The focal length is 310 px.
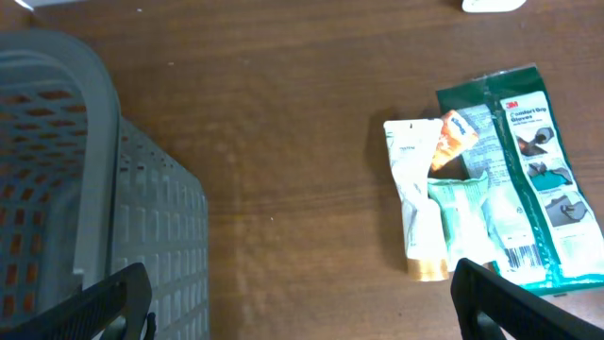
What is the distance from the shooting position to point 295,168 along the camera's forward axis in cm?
45.0

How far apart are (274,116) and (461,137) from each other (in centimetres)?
26.6

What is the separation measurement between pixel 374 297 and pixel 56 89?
0.402m

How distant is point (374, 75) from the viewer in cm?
47.1

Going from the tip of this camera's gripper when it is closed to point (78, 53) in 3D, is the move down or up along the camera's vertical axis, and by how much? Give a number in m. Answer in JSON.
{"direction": "up", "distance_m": 0.104}

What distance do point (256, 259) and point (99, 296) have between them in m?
0.368

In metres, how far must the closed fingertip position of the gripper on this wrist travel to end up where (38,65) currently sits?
0.221

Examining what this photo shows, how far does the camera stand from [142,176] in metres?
0.249

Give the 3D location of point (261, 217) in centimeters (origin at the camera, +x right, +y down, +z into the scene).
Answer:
(-5.9, 6.8, 43.9)

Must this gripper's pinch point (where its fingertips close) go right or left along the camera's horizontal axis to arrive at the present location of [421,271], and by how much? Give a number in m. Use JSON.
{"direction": "right", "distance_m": 0.144}

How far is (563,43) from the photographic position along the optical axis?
45.6 cm

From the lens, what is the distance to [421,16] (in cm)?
48.5

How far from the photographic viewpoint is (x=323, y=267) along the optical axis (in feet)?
1.374

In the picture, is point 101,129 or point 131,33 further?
point 131,33

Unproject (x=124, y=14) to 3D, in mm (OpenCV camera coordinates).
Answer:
(-316, -274, 534)

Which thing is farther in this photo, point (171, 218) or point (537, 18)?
point (537, 18)

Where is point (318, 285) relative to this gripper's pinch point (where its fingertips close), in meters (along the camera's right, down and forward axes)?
(0.022, 0.122, 0.319)

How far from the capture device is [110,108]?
0.176m

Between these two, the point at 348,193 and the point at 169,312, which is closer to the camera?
the point at 169,312

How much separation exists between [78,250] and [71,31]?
0.557 metres

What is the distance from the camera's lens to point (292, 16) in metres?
0.505

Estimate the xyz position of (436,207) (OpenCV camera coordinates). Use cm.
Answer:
(16.8, 4.7, 38.5)

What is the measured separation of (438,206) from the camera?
0.387 m

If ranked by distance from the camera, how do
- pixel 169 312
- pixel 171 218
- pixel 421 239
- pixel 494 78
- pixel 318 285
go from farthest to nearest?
1. pixel 494 78
2. pixel 318 285
3. pixel 421 239
4. pixel 171 218
5. pixel 169 312

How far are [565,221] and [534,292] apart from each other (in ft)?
0.323

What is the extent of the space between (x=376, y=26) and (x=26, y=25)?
61.8 centimetres

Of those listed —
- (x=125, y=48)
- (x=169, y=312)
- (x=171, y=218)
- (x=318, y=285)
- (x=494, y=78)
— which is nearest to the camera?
(x=169, y=312)
